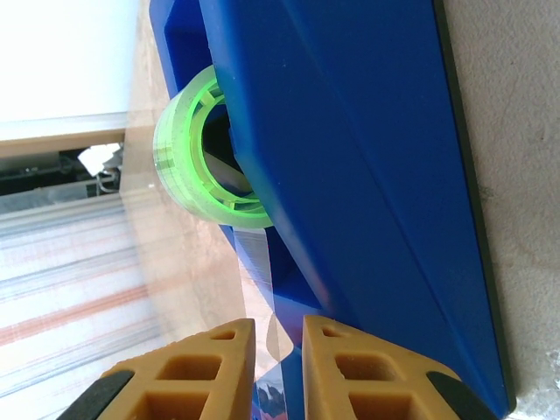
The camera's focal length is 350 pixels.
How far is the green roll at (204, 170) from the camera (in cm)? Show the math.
Actual size: about 3.2 cm
Endpoints: (176, 95), (224, 224)
Apparent size = sqrt((224 - 176)^2 + (224 - 95)^2) = 138 px
Distance = focal length * actual size / apparent size = 350 * 3.2 / 138 = 8.1 cm
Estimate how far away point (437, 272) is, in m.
0.089
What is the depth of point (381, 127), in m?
0.081
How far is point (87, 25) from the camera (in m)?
0.433
